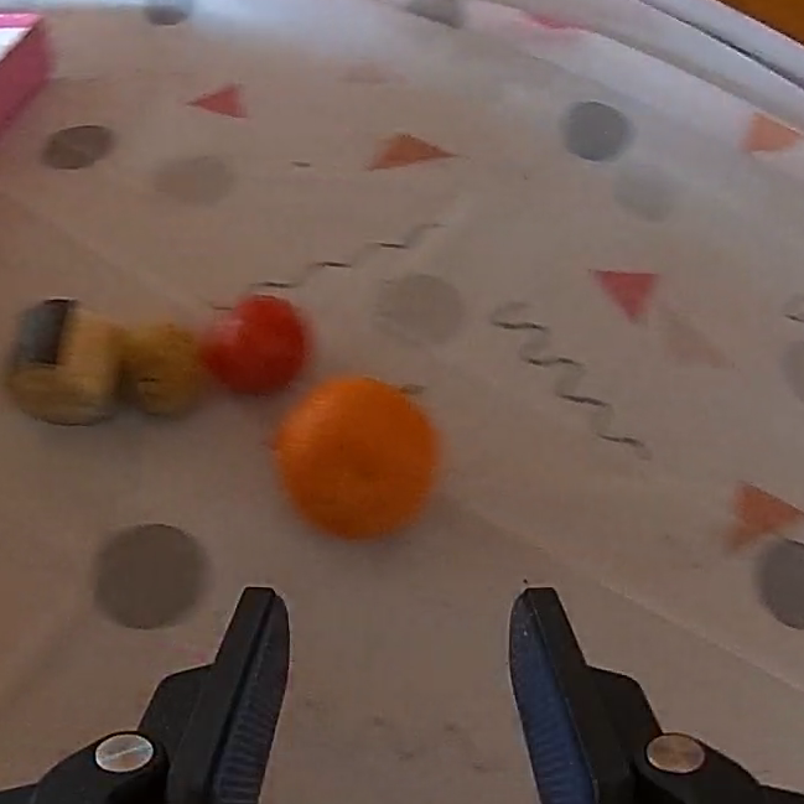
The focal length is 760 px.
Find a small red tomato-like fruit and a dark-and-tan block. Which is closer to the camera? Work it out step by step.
Small red tomato-like fruit: at (258, 343), depth ≈ 21.2 cm
Dark-and-tan block: at (60, 362), depth ≈ 19.0 cm
Depths: 19.0 < 21.2
Closer to the camera: dark-and-tan block
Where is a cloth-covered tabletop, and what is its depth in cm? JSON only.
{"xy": [663, 235], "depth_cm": 28.1}
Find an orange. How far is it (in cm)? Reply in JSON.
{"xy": [357, 458], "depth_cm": 18.3}
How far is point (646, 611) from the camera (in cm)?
19.7
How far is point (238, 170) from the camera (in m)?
0.279
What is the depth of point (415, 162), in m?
0.290
